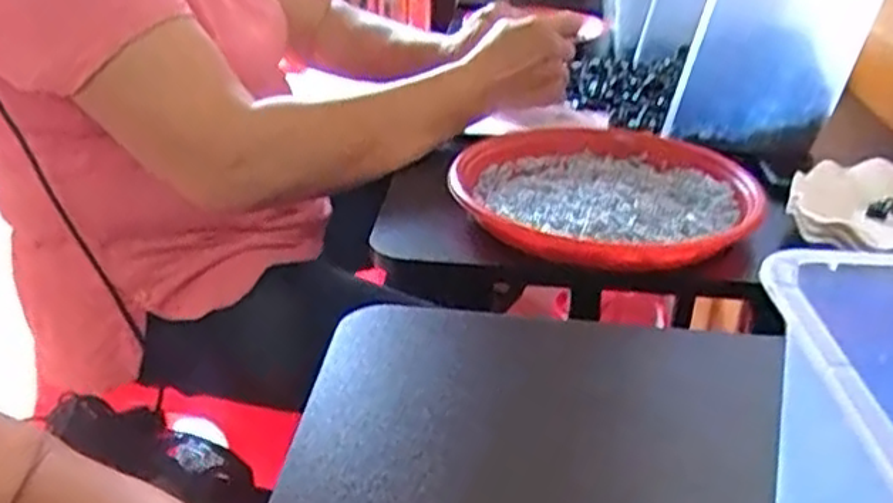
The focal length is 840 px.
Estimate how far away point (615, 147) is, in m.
0.660
